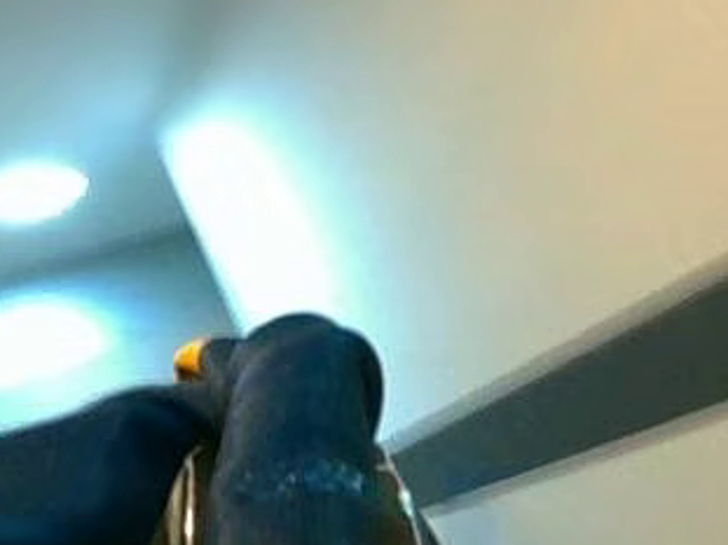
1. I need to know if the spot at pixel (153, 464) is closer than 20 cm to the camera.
yep
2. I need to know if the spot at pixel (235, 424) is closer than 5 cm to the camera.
nope
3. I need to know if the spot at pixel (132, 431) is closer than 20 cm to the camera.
yep
